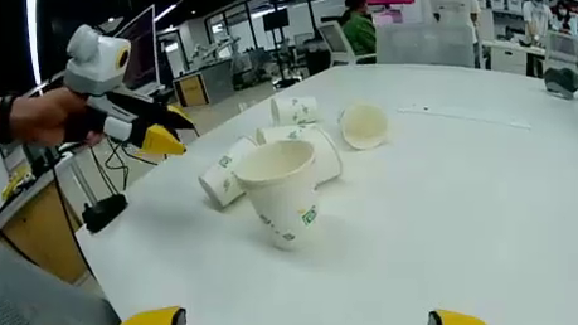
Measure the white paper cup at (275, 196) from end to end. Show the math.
Physical size ≈ 10.3 cm
Edges: (273, 142), (278, 246)
Size in the image = √((278 - 273)² + (246 - 142)²) = 104 px
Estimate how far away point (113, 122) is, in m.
0.223
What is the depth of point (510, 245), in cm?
19.7
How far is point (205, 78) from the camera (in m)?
4.314
